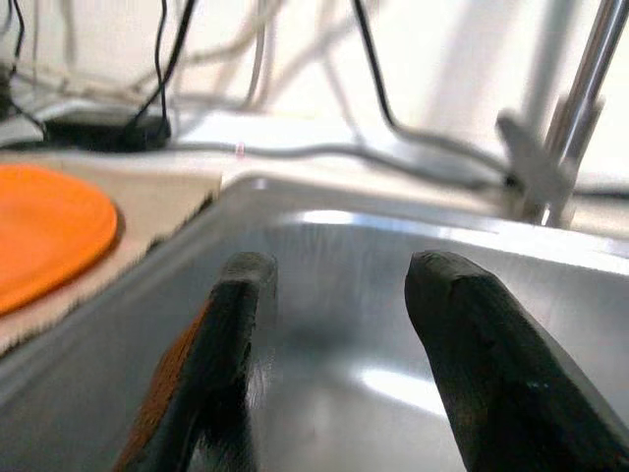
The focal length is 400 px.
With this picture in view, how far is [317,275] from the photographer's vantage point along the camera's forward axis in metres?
0.328

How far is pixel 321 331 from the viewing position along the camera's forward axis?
35.5 centimetres

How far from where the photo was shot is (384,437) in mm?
333

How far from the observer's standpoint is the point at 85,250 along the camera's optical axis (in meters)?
0.242

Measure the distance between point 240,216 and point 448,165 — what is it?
0.628ft

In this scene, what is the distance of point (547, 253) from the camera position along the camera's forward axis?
0.896ft

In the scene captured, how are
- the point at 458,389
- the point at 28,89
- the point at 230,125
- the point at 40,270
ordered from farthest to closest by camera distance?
the point at 28,89
the point at 230,125
the point at 40,270
the point at 458,389

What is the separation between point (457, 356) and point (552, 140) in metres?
0.252

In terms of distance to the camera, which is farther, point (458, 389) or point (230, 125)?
point (230, 125)

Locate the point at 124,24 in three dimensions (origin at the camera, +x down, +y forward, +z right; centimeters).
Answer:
(-22.3, 42.0, -20.7)

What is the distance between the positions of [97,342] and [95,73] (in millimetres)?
379

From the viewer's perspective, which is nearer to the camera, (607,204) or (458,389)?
(458,389)

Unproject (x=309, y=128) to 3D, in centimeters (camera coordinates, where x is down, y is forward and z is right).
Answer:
(-10.5, 40.1, -0.7)

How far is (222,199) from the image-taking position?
1.073ft

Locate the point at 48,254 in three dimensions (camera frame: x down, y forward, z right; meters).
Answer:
(0.014, 0.240, -0.165)

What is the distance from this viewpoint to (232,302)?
7.3 cm

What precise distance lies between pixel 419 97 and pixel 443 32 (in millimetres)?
54

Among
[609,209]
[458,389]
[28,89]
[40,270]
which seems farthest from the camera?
[28,89]

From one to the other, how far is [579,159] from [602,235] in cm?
5.8

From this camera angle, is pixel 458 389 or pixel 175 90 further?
pixel 175 90

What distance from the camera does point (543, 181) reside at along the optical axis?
0.255 metres

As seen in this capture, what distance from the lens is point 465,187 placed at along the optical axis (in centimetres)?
34.7

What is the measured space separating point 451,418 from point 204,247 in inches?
9.32
